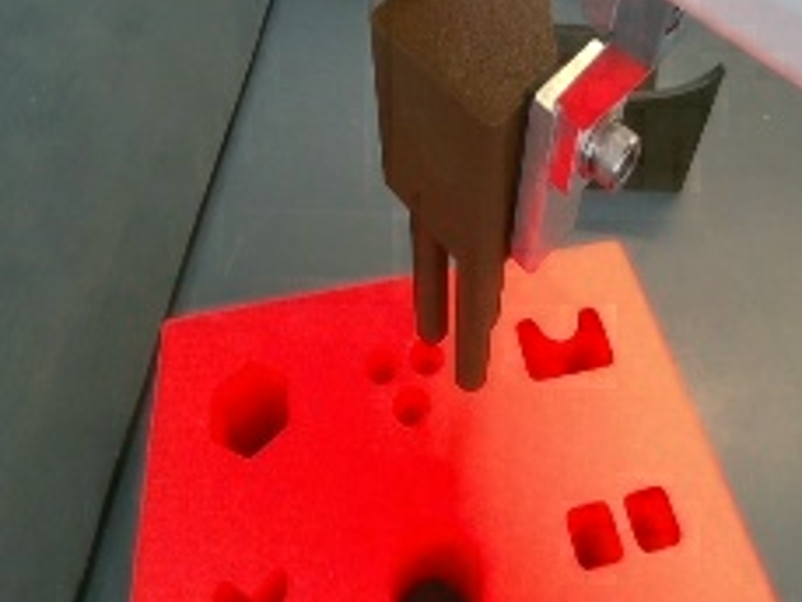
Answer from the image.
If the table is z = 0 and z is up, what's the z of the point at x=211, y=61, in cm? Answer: 2.7 cm
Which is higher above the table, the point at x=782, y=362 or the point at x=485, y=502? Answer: the point at x=485, y=502
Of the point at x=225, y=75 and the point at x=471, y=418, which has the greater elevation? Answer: the point at x=471, y=418
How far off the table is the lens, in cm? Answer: 25.3 cm
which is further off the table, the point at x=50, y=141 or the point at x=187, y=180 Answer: the point at x=50, y=141
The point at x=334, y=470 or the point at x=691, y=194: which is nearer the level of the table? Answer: the point at x=691, y=194
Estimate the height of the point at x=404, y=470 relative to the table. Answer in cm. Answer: 4.9 cm
